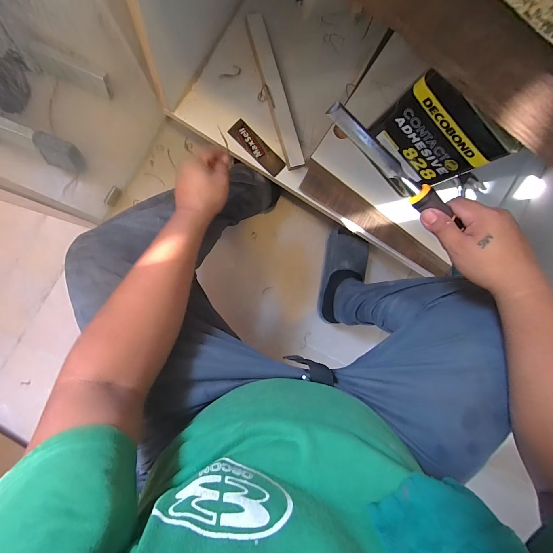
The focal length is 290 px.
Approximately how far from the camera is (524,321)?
292mm

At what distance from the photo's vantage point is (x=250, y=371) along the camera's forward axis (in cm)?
40.5

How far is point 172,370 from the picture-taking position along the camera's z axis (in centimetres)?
38.3

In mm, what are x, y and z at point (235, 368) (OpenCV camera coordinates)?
(-56, 127, 403)

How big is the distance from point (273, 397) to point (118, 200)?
0.602m

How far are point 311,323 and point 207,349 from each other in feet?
1.424

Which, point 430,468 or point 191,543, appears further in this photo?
point 430,468

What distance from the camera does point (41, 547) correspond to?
0.167 meters

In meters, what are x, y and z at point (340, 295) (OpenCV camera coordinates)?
(0.152, 0.045, 0.685)

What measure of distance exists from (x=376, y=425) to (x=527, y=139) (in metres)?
0.327

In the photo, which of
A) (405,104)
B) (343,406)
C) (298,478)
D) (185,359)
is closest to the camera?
(298,478)

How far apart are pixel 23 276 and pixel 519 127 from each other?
0.910m

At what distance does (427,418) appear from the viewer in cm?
36.9

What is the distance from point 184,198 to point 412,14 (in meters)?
0.303

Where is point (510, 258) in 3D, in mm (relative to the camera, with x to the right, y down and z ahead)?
(237, -18, 294)

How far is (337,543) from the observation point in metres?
0.197

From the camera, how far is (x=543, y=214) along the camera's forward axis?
2.390 ft

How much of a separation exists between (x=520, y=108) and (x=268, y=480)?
37.1cm

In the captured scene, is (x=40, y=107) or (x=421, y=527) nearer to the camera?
(x=421, y=527)

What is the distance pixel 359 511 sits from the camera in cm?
23.1

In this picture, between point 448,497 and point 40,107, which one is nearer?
point 448,497

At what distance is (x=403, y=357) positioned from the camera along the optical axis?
40.7 centimetres

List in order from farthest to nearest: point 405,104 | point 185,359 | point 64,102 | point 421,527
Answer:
point 64,102 → point 405,104 → point 185,359 → point 421,527
